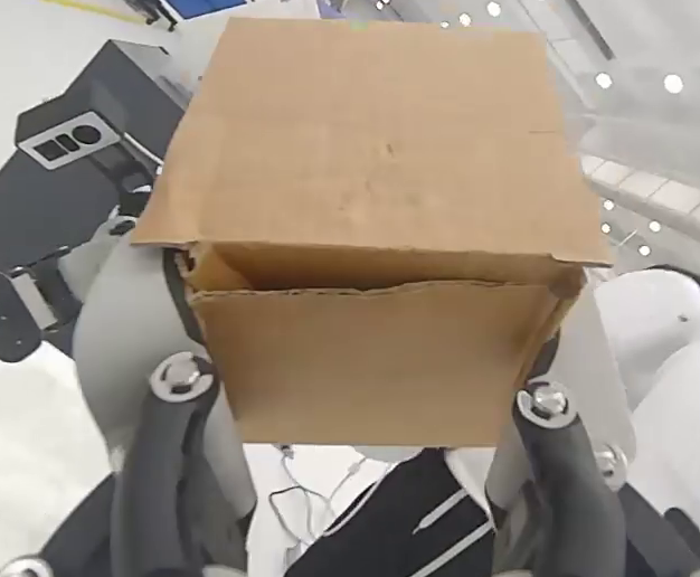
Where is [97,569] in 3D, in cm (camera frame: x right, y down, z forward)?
(-3.8, 4.2, 8.1)

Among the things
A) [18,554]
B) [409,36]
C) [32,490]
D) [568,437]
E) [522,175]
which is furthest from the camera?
[32,490]

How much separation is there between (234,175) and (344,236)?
0.026 metres

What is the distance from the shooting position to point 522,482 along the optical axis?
0.086m

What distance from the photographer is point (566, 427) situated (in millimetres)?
84

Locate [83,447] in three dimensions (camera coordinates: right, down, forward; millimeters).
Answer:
(-310, 185, 628)

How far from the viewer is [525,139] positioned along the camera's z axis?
10.9 centimetres

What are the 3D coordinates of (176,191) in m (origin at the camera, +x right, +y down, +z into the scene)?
(-0.033, -0.018, 0.101)

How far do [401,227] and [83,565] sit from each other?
0.239 feet

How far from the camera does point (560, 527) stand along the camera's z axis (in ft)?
0.235

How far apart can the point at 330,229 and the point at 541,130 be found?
52mm

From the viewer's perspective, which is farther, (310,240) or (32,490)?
(32,490)

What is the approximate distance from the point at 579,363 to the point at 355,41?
9.1cm

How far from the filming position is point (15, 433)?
57.3 centimetres

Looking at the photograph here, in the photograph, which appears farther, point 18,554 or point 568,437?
point 18,554

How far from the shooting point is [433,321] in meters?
0.108

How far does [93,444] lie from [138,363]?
0.637 m

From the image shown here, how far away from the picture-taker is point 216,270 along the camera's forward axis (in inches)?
3.98

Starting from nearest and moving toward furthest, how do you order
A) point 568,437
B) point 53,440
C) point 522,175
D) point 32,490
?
1. point 568,437
2. point 522,175
3. point 32,490
4. point 53,440

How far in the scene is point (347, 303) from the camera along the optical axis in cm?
10.3

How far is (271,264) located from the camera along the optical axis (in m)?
0.100

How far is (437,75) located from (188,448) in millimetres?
95

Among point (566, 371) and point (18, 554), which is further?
point (18, 554)
